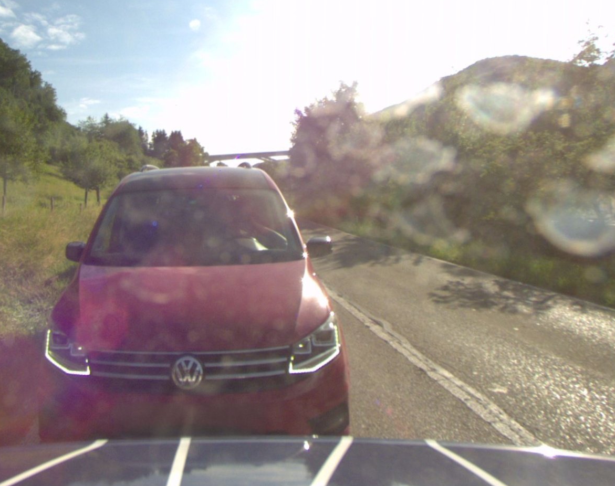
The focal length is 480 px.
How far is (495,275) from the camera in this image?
9.60 meters

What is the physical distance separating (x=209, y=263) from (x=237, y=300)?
57.7 inches

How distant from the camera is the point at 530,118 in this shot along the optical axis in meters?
20.0

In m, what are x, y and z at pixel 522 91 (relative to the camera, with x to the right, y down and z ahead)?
(7.39, -5.60, 19.49)

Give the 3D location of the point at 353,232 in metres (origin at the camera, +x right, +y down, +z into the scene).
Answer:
(1.35, -0.41, 17.78)

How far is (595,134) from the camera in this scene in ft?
72.2

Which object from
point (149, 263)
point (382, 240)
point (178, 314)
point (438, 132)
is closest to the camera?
point (178, 314)

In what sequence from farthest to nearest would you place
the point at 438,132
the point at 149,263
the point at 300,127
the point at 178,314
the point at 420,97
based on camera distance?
the point at 300,127 > the point at 420,97 > the point at 438,132 > the point at 149,263 > the point at 178,314

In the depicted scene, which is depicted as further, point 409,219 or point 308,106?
point 308,106

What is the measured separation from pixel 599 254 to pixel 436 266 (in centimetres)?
378

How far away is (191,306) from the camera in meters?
2.71

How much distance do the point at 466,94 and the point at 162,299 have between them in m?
23.7

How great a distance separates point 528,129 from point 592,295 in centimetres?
1540

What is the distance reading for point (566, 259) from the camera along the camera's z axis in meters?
11.6

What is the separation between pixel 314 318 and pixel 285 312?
0.17 meters

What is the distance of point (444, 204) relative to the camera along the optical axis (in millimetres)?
16862

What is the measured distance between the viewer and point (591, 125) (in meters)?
20.5

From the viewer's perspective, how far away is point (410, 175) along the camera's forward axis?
18428mm

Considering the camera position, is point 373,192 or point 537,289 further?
point 373,192

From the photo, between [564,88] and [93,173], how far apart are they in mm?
25062

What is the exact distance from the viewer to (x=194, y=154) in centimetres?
6292

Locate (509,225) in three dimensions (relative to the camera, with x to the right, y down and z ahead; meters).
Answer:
(4.62, -0.50, 13.31)

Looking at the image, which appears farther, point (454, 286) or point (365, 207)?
point (365, 207)
